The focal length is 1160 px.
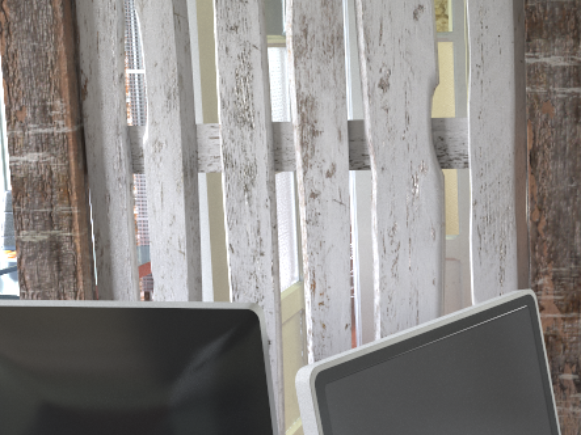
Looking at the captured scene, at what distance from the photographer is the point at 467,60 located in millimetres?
4932

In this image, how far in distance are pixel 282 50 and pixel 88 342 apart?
8.27 ft

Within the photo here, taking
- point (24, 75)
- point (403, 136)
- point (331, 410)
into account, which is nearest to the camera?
point (331, 410)

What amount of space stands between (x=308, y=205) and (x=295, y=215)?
1436mm

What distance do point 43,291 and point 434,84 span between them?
3.64ft

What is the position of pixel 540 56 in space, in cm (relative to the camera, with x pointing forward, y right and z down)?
(251, 55, -35)

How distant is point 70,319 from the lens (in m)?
1.68

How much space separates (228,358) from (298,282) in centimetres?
260

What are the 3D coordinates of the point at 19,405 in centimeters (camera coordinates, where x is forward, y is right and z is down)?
(174, -39, 27)

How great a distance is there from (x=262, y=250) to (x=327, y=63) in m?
0.48

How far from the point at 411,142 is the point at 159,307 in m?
1.17

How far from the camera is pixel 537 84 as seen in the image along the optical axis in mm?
2521

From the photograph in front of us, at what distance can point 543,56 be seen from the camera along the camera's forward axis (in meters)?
2.51

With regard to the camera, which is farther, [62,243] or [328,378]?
[62,243]

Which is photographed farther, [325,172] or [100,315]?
[325,172]

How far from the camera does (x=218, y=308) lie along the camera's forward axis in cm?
162

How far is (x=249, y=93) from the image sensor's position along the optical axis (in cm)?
277

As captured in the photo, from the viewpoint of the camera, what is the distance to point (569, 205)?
8.33ft

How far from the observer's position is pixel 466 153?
8.71 feet

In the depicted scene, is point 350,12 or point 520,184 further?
point 350,12

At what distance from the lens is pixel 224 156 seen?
9.23 feet

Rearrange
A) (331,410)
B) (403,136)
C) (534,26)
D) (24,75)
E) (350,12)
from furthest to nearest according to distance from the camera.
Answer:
(350,12)
(24,75)
(403,136)
(534,26)
(331,410)

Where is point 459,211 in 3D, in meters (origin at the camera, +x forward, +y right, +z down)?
(5.03, 0.74, -0.03)
